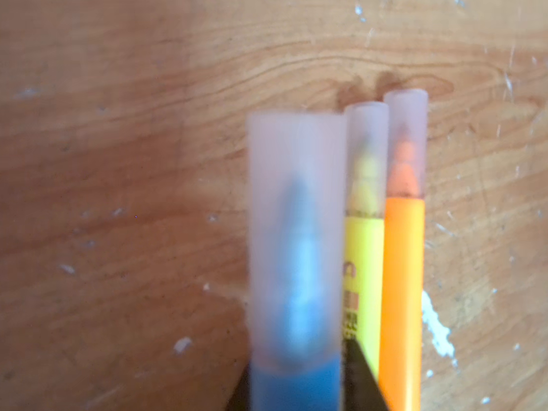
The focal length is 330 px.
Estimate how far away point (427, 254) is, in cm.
12.8
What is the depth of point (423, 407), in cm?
12.2
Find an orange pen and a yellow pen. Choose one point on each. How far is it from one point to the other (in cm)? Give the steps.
Orange pen: pixel (404, 222), depth ≈ 11.0 cm
Yellow pen: pixel (368, 115), depth ≈ 11.0 cm
Gap in the image plane ≈ 3.5 cm
Depth gap = 11.0 - 11.0 = 0.0 cm
Straight-line distance = √(gap in the image plane² + depth gap²) = √(3.5² + 0.0²) = 3.5 cm
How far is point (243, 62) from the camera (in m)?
0.108
